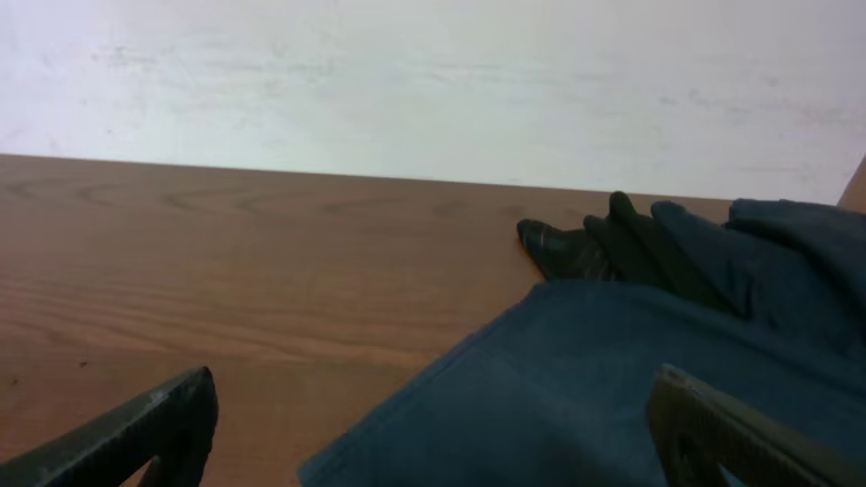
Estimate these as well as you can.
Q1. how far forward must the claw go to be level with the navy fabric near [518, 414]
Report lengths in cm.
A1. Roughly 13.9 centimetres

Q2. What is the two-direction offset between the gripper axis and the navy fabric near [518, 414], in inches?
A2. 2.2 inches right; 5.8 inches down

